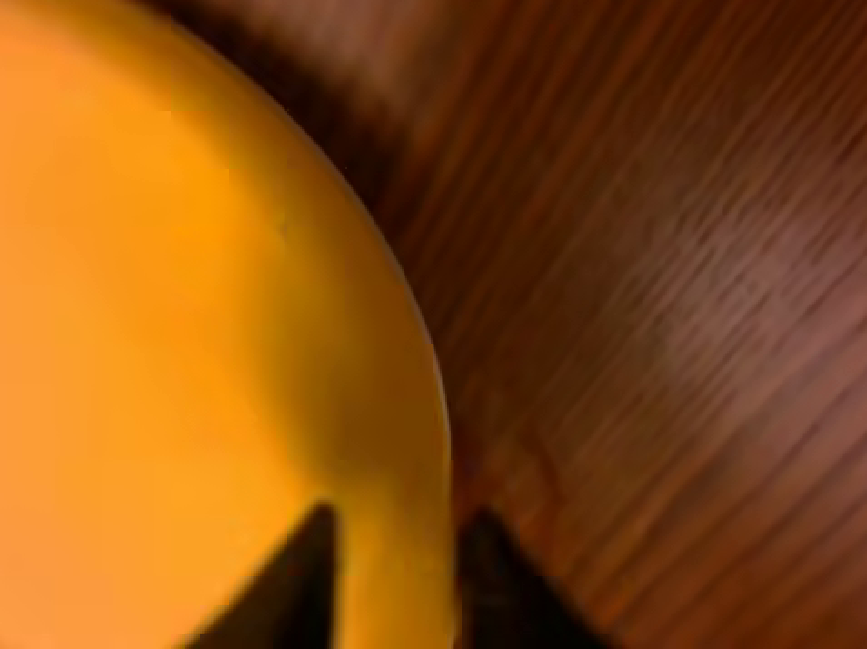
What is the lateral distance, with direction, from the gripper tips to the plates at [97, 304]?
That's 62mm to the left.

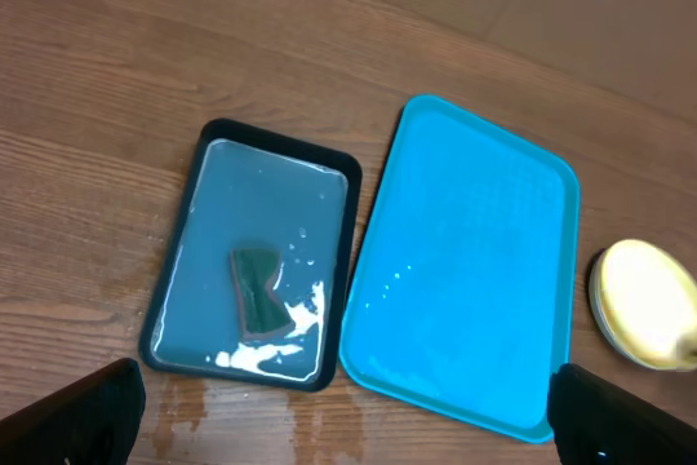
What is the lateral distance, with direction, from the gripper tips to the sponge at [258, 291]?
That's 95mm to the left.

